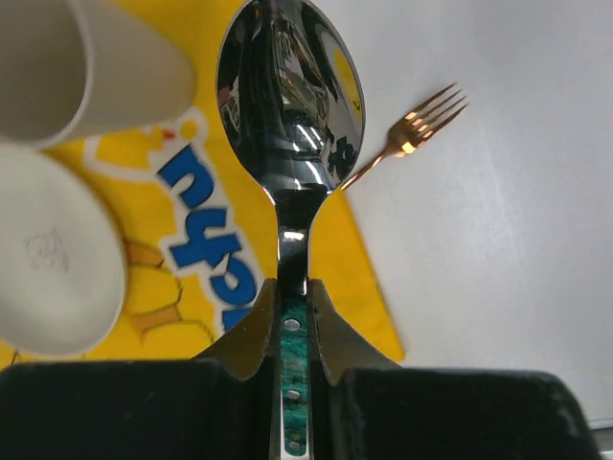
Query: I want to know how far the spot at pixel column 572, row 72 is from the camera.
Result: 23.9 centimetres
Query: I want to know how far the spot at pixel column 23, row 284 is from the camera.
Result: 36.7 centimetres
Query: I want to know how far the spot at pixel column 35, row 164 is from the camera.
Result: 31.4 centimetres
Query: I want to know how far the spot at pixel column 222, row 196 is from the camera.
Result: 30.5 centimetres
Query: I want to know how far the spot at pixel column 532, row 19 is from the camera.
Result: 23.5 centimetres
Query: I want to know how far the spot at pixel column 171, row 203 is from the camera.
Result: 31.7 centimetres
